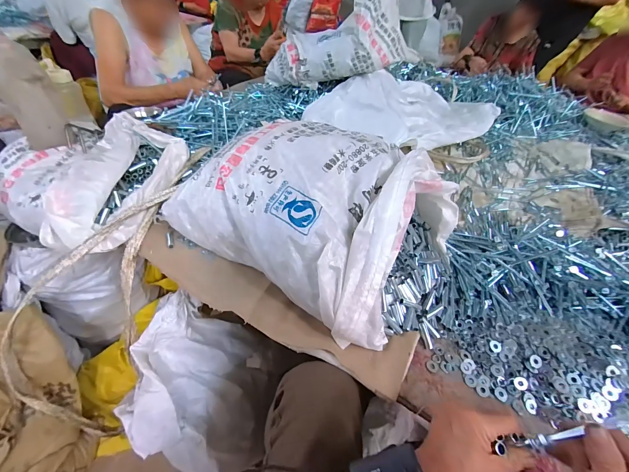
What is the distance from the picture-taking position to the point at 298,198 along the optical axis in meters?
0.474

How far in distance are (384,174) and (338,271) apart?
0.727 feet

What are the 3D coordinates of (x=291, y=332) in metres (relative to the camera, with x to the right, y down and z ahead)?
(-0.038, 0.160, 0.472)

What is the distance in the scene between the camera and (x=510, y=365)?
459mm

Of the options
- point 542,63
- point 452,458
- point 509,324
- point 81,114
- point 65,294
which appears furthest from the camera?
point 542,63

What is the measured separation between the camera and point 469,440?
30.3 cm

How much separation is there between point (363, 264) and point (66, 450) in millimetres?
787

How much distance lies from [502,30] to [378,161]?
1944mm

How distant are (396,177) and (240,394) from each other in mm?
572

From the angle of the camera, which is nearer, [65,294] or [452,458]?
[452,458]

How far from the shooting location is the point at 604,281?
0.515 meters

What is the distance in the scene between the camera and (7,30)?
5.692ft

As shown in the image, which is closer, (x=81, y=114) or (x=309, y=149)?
(x=309, y=149)

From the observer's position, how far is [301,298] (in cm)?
44.2

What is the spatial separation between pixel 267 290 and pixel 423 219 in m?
0.355

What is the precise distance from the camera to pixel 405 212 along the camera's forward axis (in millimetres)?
481

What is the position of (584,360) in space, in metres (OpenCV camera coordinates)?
(0.422, 0.194, 0.447)

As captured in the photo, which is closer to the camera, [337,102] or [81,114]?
[81,114]

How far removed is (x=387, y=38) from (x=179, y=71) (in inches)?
36.98

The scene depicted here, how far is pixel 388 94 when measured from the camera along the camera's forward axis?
3.251 ft

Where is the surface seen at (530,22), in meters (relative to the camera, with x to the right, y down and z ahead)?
(1.212, -1.194, 1.601)

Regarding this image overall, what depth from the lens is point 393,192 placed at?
461 mm

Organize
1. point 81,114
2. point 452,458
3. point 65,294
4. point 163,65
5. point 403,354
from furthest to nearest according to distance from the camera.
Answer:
1. point 163,65
2. point 81,114
3. point 65,294
4. point 403,354
5. point 452,458
